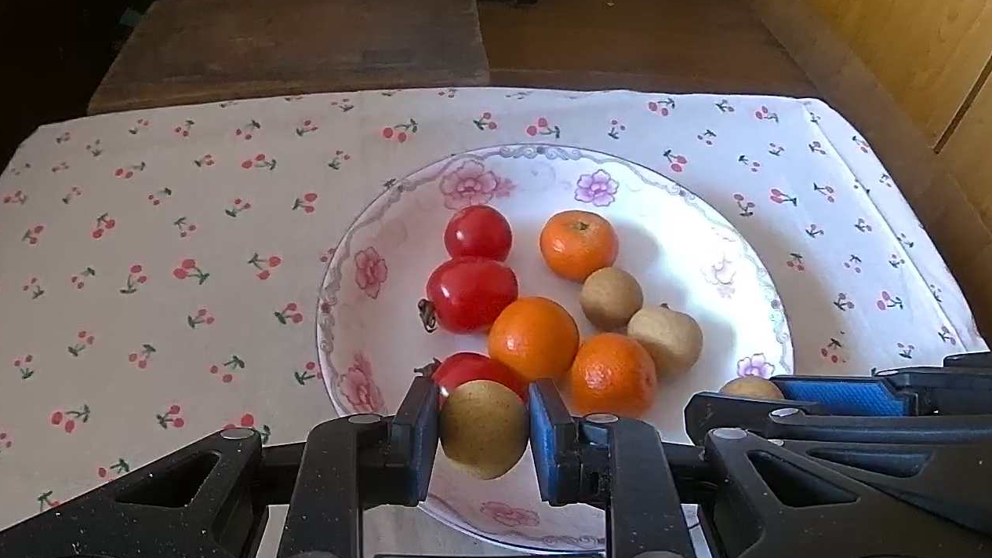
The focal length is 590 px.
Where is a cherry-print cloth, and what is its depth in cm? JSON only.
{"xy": [123, 306], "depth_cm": 23.2}
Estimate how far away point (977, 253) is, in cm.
56.3
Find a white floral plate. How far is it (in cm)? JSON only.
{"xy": [689, 260], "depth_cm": 25.9}
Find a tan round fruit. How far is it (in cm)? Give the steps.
Location: (485, 426)
Edges: (444, 404), (523, 451)
Size in the image = sqrt((523 - 444)^2 + (451 - 404)^2) = 92 px
Physical size ≈ 2.3 cm
Distance = focal length * physical size / size in the image = 590 * 2.3 / 92 = 14.8 cm
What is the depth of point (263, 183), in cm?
29.2
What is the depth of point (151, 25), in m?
0.383
